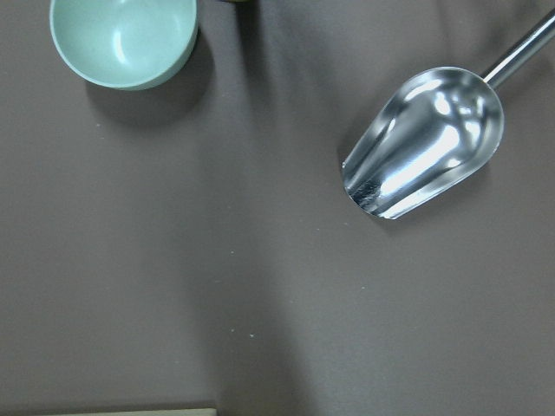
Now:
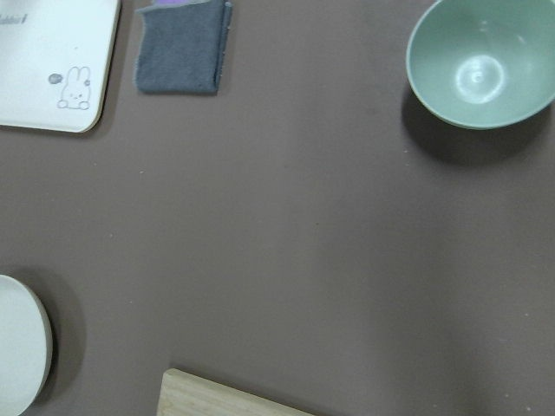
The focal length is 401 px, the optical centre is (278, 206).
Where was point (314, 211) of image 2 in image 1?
[23, 207]
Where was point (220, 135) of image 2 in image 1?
out of view
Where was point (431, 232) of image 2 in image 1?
[137, 199]
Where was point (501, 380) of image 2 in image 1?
[225, 319]
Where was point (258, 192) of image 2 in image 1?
out of view
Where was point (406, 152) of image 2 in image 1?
[98, 126]
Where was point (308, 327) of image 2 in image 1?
[44, 327]
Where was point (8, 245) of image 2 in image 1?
out of view
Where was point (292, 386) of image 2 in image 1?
[43, 392]
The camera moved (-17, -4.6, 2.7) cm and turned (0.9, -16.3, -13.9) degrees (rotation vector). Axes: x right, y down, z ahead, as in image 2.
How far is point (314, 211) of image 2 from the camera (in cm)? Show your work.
Same point in image 1: (23, 207)
Lens distortion: small
Corrected for the turn = (23, 207) rotated by (-0.9, 16.3, 13.9) degrees = (166, 172)
Shift in x = 166 - 314 = -148 px
Pixels from centre = 166 - 278 = -112 px
Depth = (focal length * move right - pixels from centre * move ahead) / shift = (401 * (-17) - (-112) * 2.7) / (-148) = (-6817 - (-302.4)) / (-148) = -6514.6 / (-148) = 44.0 cm
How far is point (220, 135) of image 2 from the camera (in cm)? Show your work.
Same point in image 1: out of view, so can't triangulate
Depth by eye ~ 49.0 cm
